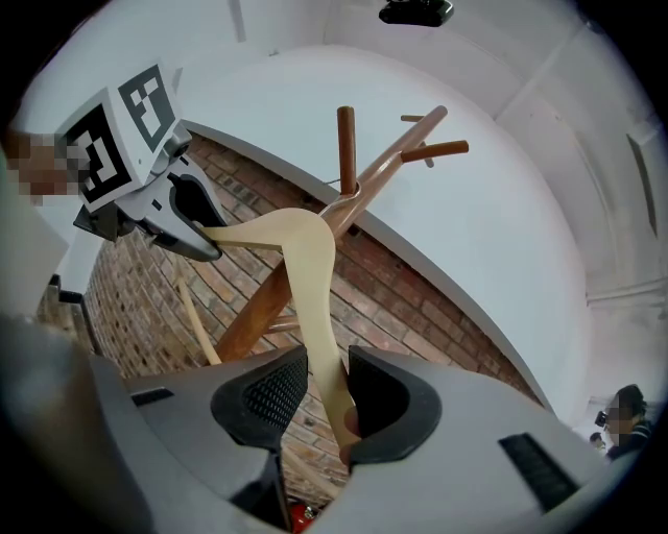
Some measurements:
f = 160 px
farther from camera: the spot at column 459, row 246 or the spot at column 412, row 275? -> The spot at column 412, row 275
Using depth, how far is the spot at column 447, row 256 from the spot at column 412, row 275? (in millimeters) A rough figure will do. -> Approx. 147 mm
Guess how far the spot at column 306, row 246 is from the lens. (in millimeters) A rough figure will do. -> Approx. 124 mm
